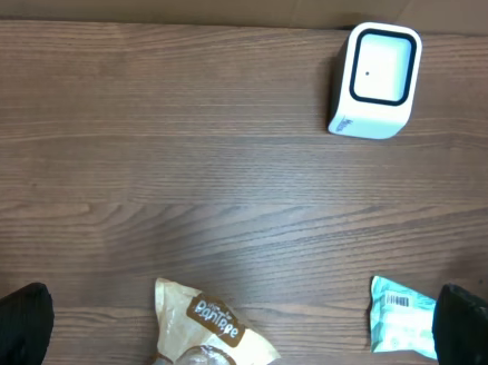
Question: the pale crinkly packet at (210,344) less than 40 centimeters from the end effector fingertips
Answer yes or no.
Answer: yes

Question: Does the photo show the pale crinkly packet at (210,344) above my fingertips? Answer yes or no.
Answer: no

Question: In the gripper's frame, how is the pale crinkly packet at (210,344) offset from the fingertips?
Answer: 3.0 centimeters left, then 25.3 centimeters down, then 19.3 centimeters forward

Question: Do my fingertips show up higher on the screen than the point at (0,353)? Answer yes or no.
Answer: yes

